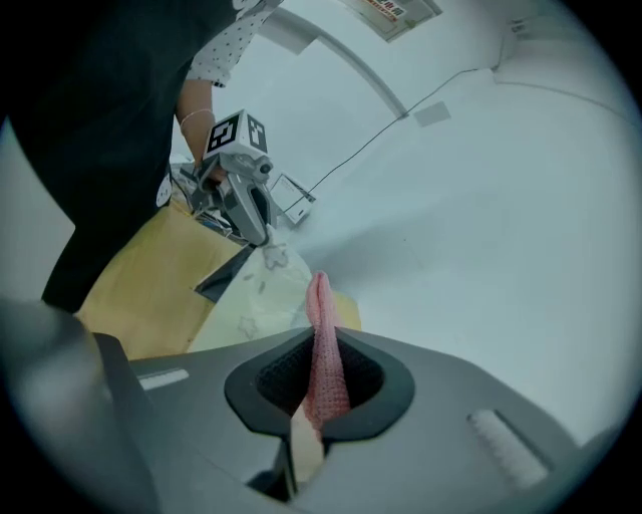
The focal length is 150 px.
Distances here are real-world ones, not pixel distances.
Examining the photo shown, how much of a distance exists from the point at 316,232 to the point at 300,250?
178mm

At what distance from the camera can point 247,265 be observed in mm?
181

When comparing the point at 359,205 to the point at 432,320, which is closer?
the point at 432,320

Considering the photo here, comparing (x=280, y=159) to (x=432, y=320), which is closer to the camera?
(x=432, y=320)

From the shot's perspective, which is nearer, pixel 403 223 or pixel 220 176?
pixel 220 176

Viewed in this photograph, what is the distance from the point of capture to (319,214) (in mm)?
1087

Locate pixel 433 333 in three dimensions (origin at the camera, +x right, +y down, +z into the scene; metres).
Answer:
(0.270, 0.194, 0.292)

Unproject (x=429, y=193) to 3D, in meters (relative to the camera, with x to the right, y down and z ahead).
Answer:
(0.399, -0.224, 0.471)

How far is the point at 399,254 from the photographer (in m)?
0.476

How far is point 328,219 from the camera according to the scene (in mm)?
958

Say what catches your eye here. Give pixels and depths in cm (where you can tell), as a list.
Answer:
- cloth [322, 300]
- umbrella [255, 300]: 17.4 cm

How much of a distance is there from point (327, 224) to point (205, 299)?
0.805 m

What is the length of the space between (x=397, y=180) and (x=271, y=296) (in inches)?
28.77

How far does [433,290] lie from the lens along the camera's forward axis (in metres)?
0.342

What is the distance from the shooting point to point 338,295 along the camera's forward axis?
47.6 centimetres

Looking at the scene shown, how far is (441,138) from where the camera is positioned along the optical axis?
0.504 m

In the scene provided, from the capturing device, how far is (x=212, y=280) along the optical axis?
0.539 ft

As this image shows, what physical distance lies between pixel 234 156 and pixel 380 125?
94.6 centimetres
